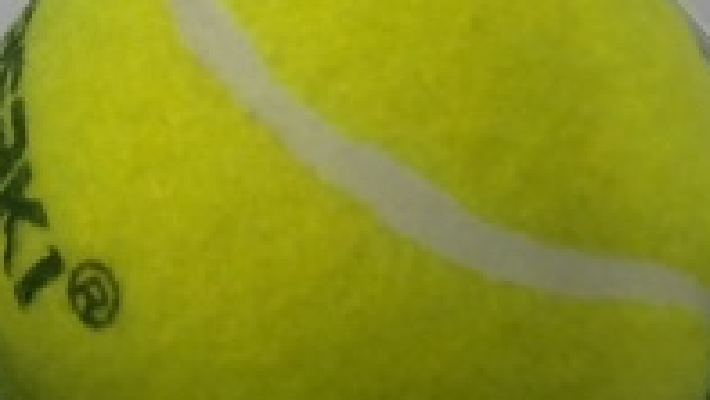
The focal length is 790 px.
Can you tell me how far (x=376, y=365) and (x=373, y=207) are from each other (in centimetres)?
1.1

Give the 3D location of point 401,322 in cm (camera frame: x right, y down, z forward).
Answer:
(0.3, 0.8, 5.5)

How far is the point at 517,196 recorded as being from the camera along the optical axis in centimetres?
5.6

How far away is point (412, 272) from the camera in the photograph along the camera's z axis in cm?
5.5

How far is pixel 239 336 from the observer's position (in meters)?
0.05

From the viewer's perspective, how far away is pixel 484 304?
0.06 meters

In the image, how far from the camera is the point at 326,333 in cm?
5.4

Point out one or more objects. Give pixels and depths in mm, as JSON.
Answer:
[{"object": "yellow tennis ball", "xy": [355, 210], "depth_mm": 54}]

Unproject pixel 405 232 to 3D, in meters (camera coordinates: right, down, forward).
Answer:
(0.003, 0.002, 0.054)

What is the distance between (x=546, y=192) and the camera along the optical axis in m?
0.06

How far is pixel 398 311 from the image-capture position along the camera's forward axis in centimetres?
5.5

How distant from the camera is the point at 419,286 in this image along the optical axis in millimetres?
55
